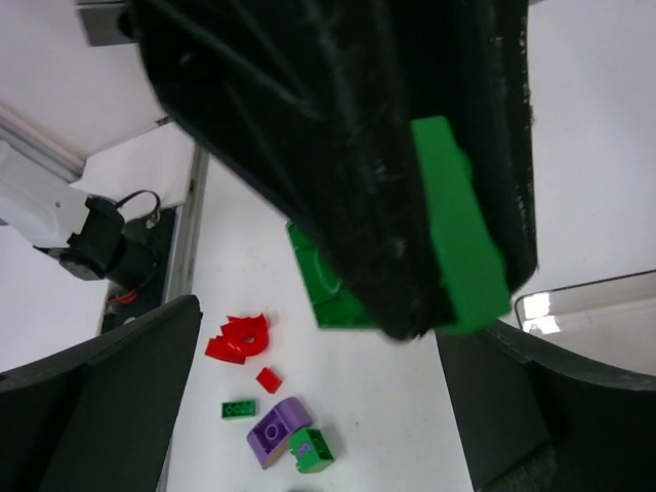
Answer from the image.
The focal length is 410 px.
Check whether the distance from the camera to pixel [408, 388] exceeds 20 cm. yes
